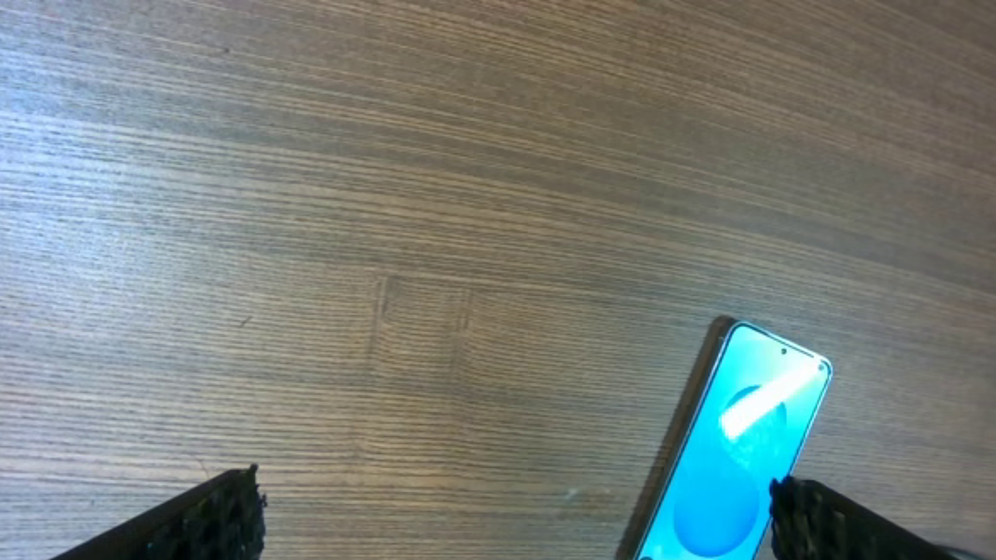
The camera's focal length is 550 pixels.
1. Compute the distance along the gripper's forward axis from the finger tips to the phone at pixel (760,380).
roughly 0.169 m
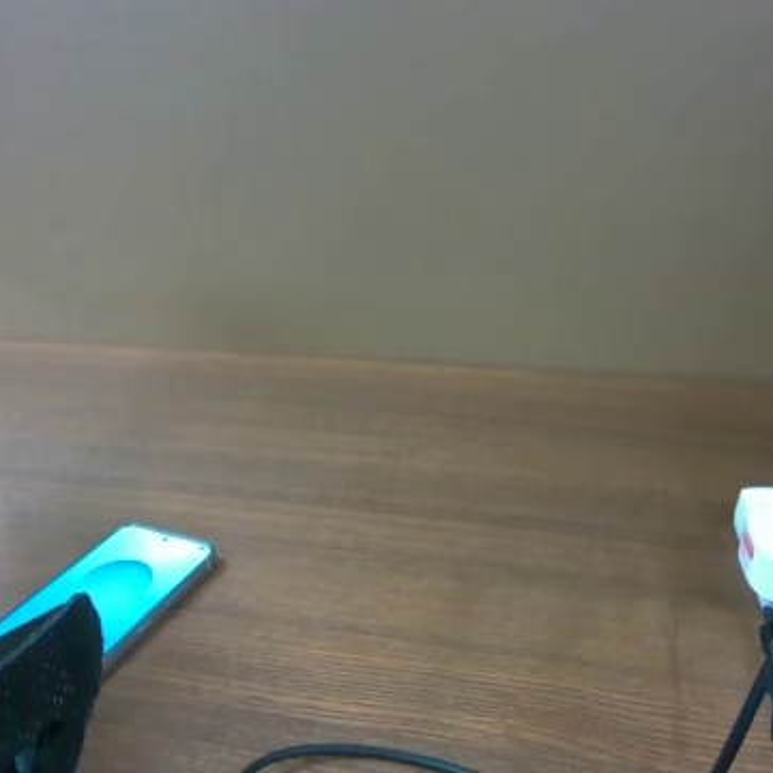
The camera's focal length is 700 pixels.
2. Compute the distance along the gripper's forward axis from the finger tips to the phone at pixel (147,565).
roughly 0.229 m
